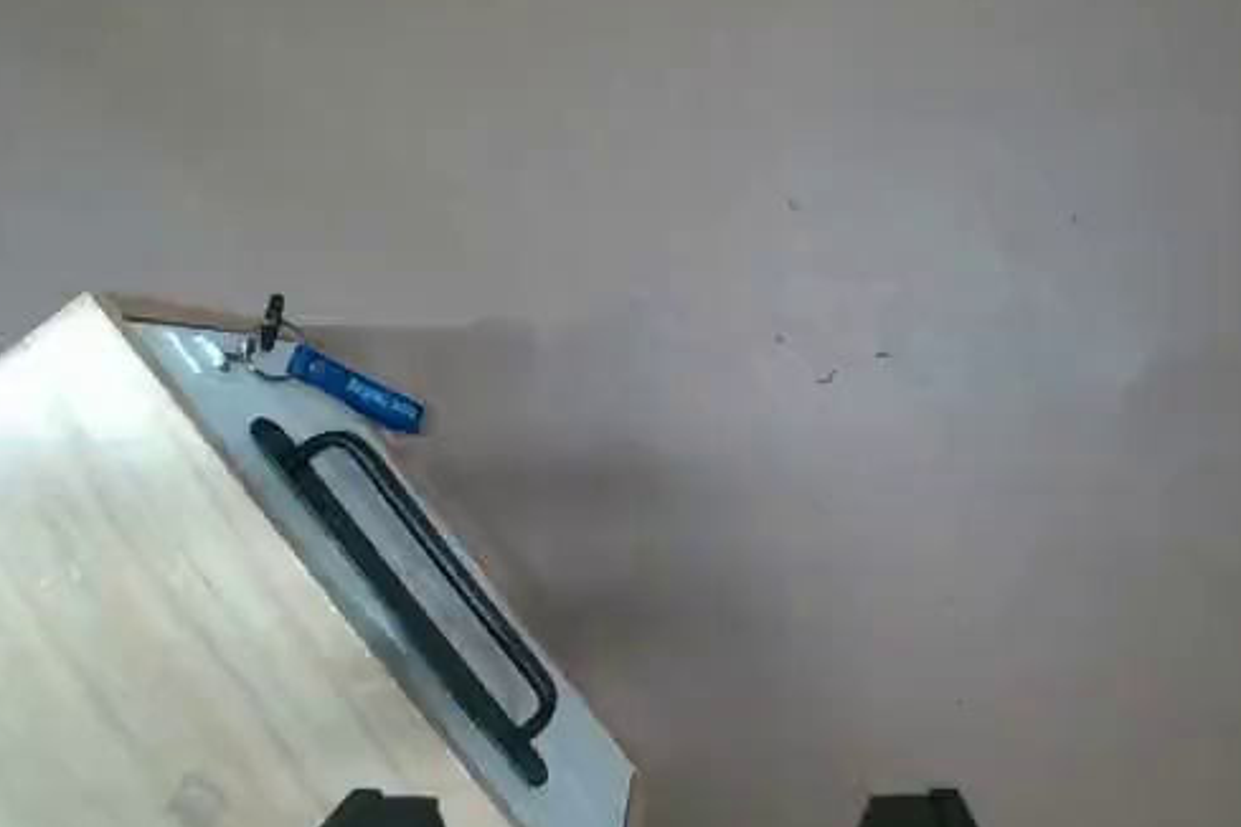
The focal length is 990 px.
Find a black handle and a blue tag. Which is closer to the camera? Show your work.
Black handle: pixel (290, 457), depth: about 43.1 cm
Blue tag: pixel (359, 391), depth: about 52.7 cm
Comparison: 43.1 < 52.7
Closer to the camera: black handle
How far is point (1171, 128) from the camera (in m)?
0.58
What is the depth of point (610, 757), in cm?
58.3
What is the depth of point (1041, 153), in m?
0.58
